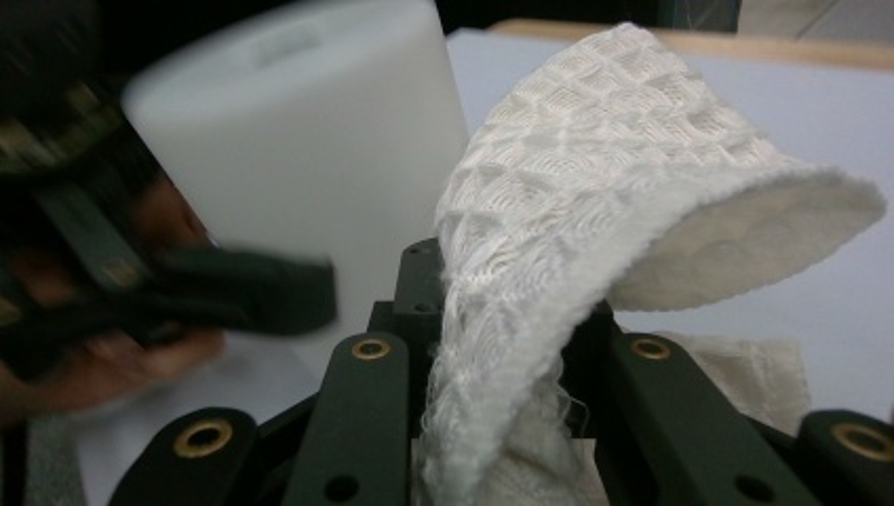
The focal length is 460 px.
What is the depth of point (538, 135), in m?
0.092
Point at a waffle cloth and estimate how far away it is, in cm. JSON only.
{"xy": [625, 199], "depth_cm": 7.2}
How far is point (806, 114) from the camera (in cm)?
29.3
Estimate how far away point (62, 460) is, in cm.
22.6
